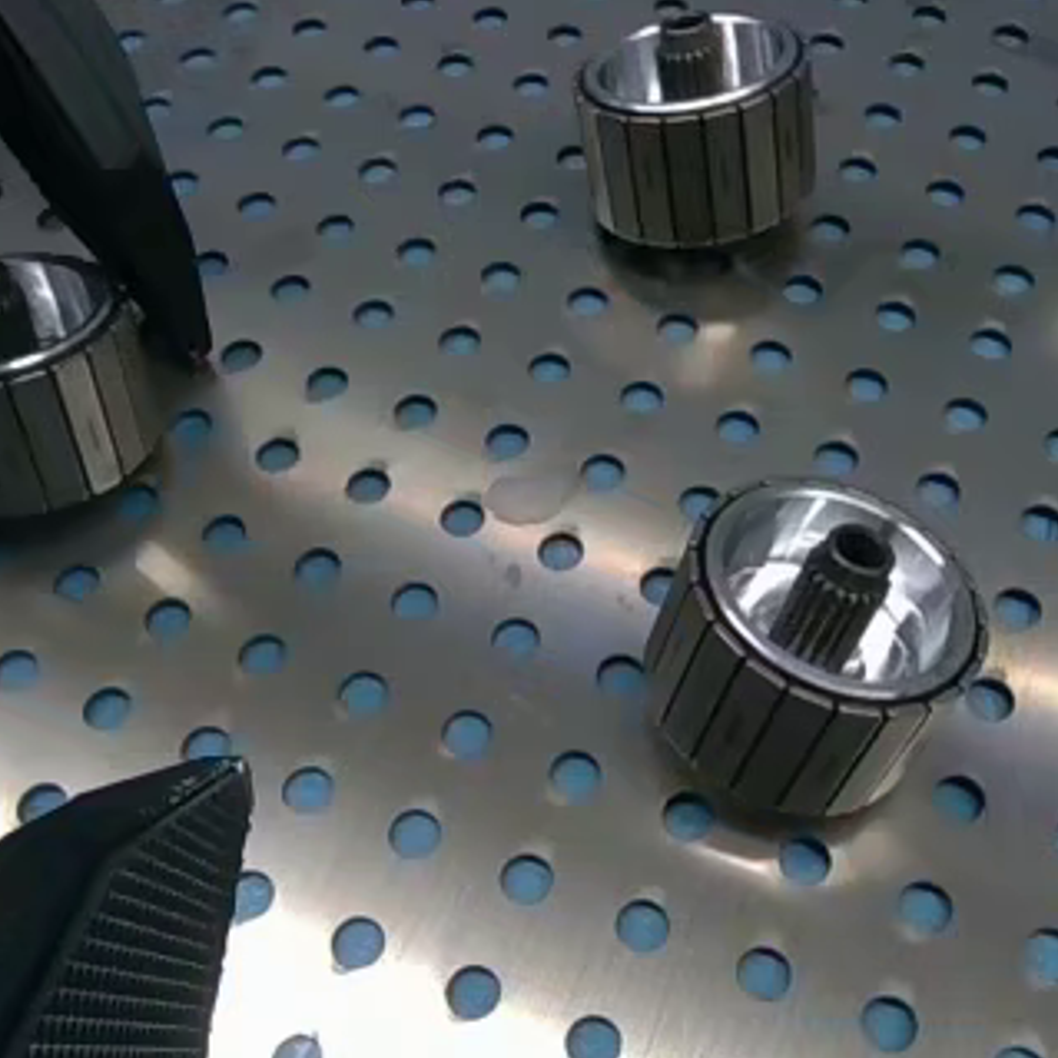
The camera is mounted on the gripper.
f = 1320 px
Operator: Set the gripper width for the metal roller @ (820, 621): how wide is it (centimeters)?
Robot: ~3.4 centimeters
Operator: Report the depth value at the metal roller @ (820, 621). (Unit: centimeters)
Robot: ~15.6 centimeters
